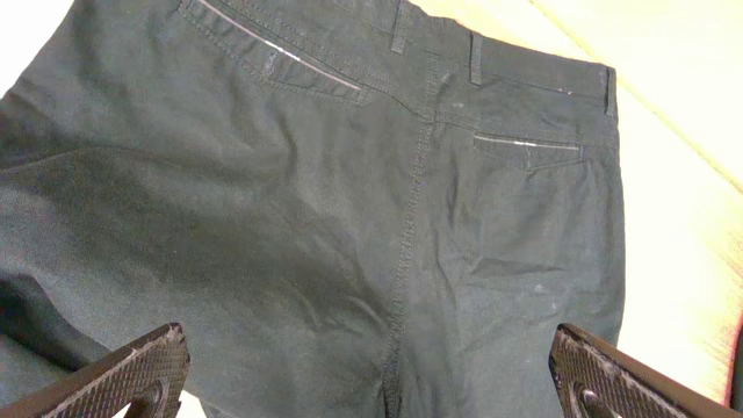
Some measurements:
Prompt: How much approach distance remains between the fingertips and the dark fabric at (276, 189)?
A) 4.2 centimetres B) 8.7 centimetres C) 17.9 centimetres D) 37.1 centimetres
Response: C)

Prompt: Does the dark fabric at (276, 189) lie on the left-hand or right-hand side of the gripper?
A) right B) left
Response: B)

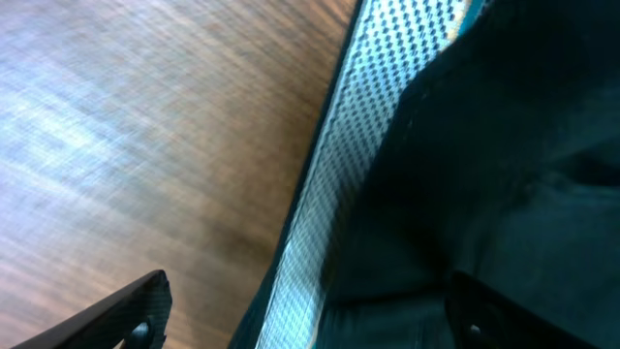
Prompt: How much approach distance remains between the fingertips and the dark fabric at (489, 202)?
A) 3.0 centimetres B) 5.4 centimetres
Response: A)

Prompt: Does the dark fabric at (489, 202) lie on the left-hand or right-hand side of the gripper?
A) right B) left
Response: A)

